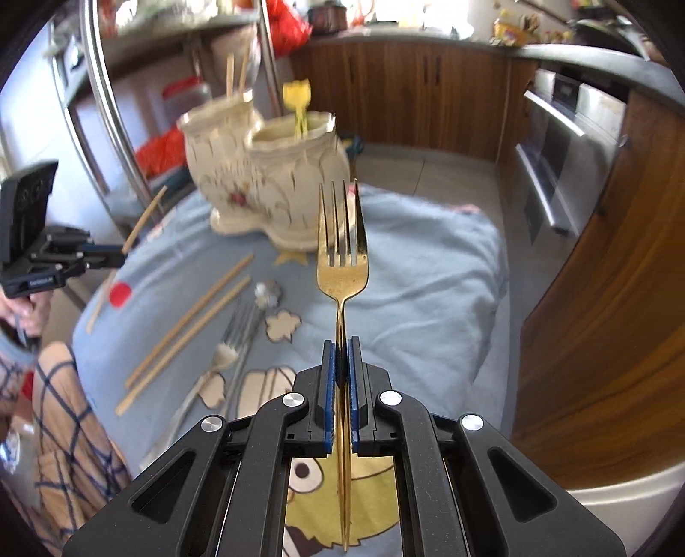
point (149,321) z distance from camera (inches): 8.8
point (446,88) z distance from camera (inches): 39.3
point (270,494) z distance from camera (inches): 1.7
point (382,132) z distance from camera (inches): 53.0
point (230,102) z distance from camera (inches): 6.9
point (368,87) z distance from camera (inches): 45.3
point (355,339) to point (446,88) straight line (inches): 57.0
